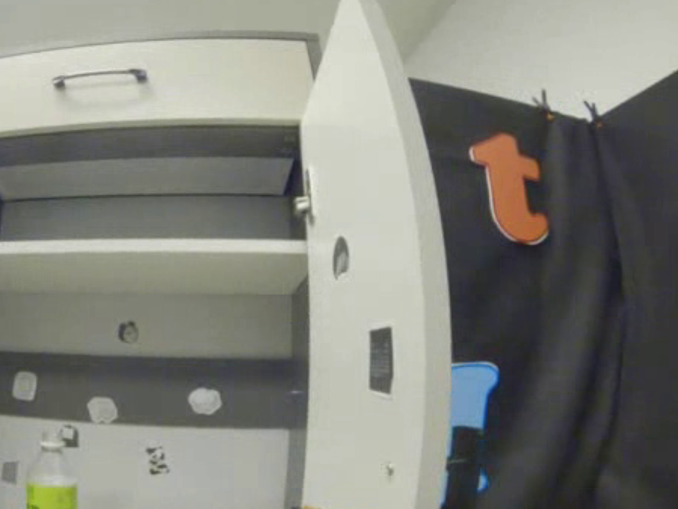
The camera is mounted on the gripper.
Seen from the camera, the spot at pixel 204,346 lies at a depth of 71.3 centimetres.
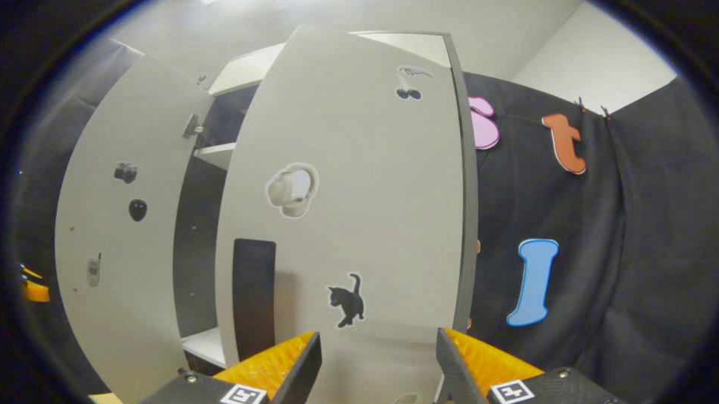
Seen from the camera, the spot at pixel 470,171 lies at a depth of 28.8 centimetres.
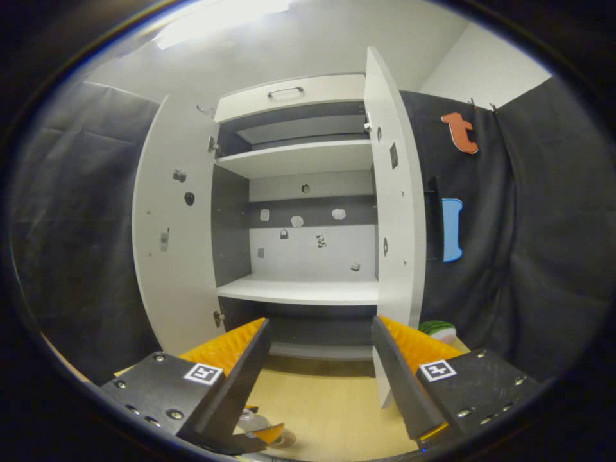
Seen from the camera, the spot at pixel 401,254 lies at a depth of 27.6 centimetres.
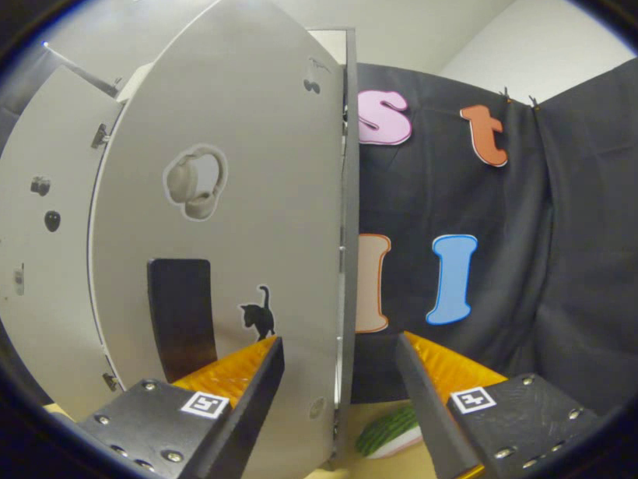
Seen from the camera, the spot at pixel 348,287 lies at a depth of 30.1 centimetres.
